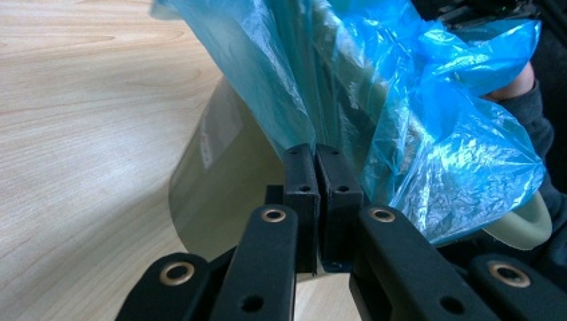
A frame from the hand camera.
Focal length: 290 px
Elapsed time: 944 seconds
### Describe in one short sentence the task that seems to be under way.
A blue bag is being handled at the opening of a bin.

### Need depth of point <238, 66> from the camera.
12.4 cm

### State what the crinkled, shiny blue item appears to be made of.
Thin plastic film

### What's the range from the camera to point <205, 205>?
19.7 cm

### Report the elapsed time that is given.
944 seconds

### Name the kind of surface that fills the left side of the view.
Light wood-grain surface

